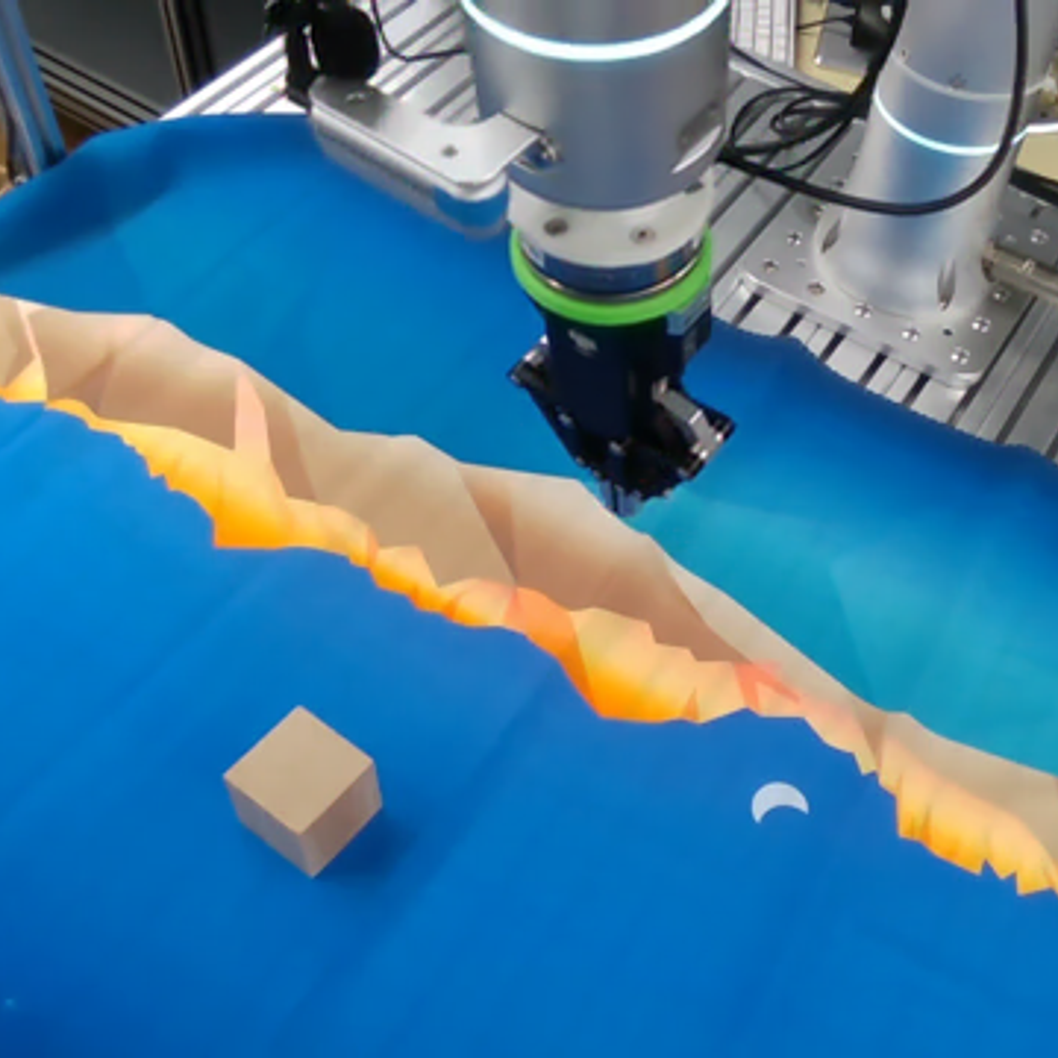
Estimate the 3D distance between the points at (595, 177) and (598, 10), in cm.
7.3
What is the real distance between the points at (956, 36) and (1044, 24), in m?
0.06
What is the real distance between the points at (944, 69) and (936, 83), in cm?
1.4
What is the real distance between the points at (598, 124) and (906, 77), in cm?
58.2
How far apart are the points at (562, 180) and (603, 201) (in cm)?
1.7
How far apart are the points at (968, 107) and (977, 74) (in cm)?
2.7
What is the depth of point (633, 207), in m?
0.52
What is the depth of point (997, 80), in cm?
97.1
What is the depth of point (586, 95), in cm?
47.4
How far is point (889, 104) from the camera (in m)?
1.03
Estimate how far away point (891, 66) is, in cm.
101.5
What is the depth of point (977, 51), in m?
0.95
